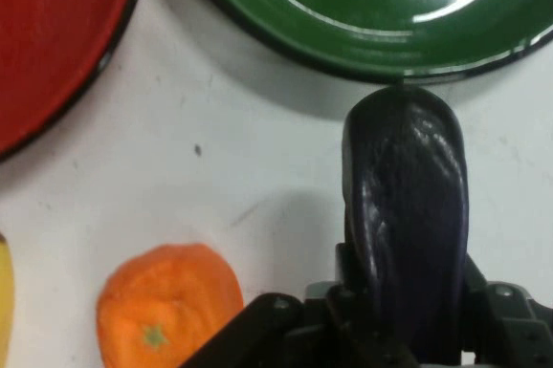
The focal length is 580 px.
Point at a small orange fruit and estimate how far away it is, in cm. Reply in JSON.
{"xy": [168, 314], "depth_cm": 21.4}
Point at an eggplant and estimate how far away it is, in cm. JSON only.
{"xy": [405, 218], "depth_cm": 15.4}
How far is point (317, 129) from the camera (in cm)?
27.2
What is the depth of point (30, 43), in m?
0.262
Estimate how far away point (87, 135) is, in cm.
26.6
